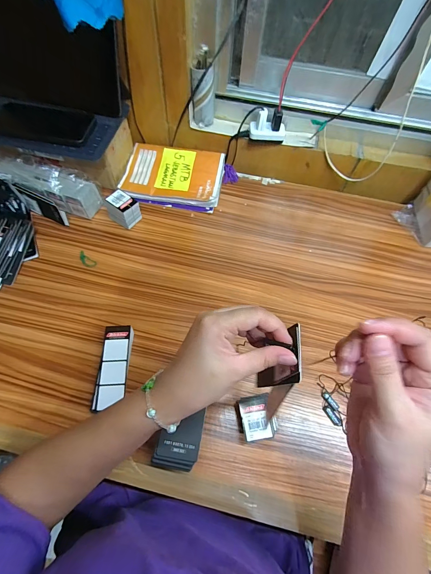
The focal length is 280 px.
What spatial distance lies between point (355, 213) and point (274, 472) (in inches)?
20.14

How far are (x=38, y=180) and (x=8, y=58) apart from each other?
0.242m

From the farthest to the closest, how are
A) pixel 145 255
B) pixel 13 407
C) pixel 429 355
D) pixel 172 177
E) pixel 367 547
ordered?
pixel 172 177 → pixel 145 255 → pixel 13 407 → pixel 367 547 → pixel 429 355

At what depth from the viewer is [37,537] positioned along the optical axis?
23.5 centimetres

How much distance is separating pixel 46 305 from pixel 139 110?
0.435 metres

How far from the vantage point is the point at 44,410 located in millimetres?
392

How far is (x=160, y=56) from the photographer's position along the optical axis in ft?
1.616

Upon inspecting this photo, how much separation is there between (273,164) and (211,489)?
61.1 cm

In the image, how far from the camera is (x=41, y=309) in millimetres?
459

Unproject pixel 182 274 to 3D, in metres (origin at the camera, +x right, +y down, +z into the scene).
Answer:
(-0.061, -0.024, 0.514)

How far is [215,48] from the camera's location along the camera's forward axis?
503 mm

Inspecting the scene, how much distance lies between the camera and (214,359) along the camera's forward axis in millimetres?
218

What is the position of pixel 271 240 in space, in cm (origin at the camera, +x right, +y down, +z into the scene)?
(11.1, -9.1, 55.0)

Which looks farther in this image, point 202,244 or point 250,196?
point 250,196

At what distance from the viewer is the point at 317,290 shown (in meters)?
0.501

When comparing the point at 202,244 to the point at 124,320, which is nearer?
the point at 124,320

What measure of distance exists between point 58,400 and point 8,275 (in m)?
0.241

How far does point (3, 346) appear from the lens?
1.400 ft

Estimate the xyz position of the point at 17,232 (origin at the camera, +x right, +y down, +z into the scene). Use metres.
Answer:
(-0.349, -0.095, 0.488)

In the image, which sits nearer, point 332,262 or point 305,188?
point 332,262

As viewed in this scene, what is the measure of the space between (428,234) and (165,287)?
522 mm

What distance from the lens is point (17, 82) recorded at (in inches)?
21.59

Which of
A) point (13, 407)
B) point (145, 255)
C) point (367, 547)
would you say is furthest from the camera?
point (145, 255)
